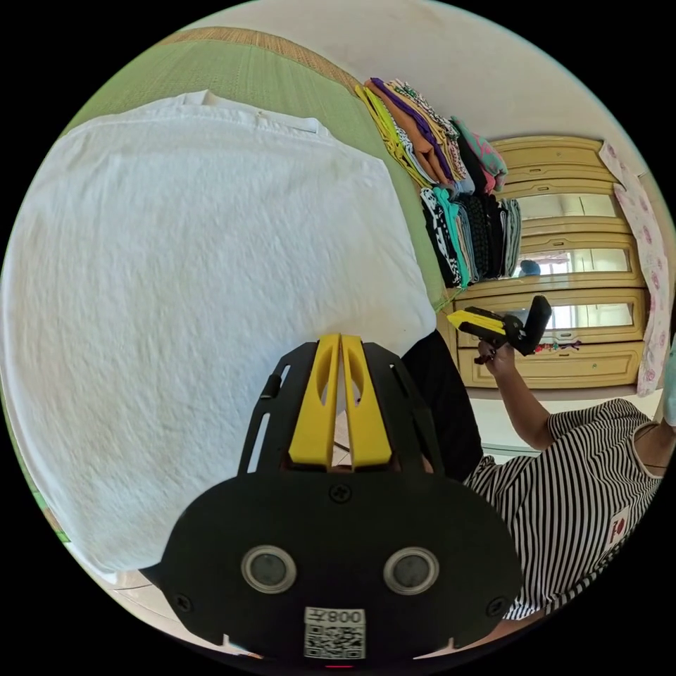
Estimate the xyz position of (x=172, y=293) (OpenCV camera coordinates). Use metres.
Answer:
(-0.128, -0.037, 0.114)

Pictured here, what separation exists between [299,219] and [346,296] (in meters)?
0.111

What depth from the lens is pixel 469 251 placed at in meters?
0.879

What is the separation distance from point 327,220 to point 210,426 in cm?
26.5

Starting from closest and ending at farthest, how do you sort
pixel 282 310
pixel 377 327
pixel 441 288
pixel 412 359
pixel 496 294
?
pixel 282 310 < pixel 377 327 < pixel 412 359 < pixel 441 288 < pixel 496 294

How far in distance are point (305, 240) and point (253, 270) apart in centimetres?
7.7

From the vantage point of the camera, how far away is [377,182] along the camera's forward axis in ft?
1.098

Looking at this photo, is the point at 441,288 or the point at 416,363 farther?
the point at 441,288

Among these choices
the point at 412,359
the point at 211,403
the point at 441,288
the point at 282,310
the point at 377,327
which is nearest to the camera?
the point at 211,403

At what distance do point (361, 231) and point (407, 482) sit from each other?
320mm

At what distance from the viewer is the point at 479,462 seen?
0.362 meters

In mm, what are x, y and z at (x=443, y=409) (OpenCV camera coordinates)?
(226, 148, 393)

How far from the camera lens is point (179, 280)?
0.117 m

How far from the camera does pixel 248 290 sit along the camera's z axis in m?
0.161

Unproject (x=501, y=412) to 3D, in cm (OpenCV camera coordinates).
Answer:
(152.9, 67.1, 145.7)

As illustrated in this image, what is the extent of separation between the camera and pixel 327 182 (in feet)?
0.780

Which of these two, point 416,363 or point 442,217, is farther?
point 442,217

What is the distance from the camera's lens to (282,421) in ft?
0.237

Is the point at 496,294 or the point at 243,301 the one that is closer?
the point at 243,301

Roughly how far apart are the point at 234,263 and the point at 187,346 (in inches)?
3.19

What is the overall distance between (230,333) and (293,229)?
0.440ft

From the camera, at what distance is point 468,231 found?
2.804 ft

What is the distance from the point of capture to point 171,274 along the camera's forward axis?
0.369ft
